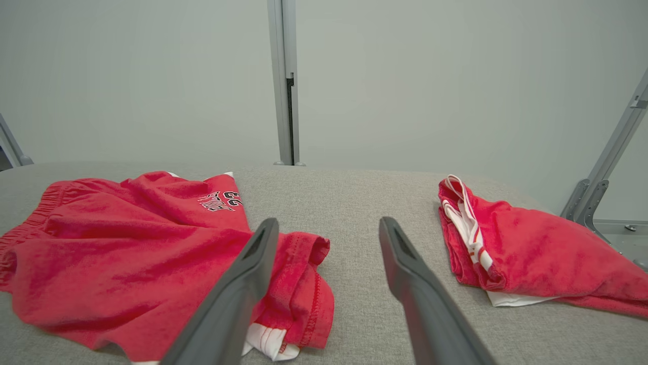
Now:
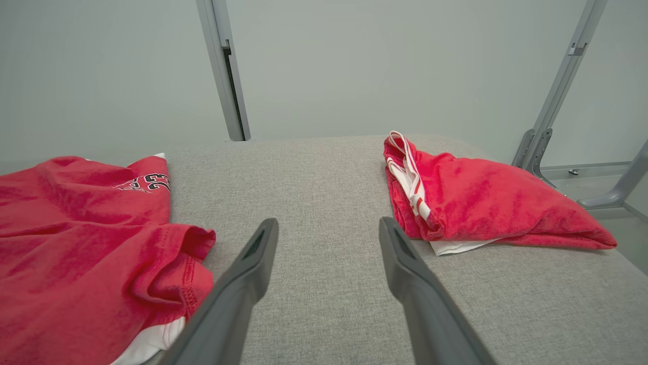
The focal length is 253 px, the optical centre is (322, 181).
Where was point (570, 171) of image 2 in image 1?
[626, 227]
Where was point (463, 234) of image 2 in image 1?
[523, 288]
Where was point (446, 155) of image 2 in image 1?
[503, 203]
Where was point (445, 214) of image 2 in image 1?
[507, 266]
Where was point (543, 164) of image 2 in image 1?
[597, 216]
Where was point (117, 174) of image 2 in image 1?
[198, 188]
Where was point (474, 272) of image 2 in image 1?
[532, 329]
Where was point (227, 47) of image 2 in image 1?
[290, 79]
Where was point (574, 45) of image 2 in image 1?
[637, 98]
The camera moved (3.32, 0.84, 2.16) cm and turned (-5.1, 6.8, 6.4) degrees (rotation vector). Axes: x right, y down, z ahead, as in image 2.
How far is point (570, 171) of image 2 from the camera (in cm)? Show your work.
Same point in image 1: (626, 227)
Lens distortion: too large to triangulate
Depth ~ 101.0 cm
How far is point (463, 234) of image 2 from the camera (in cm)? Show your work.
Same point in image 1: (523, 288)
Lens distortion: too large to triangulate
Depth ~ 21.0 cm
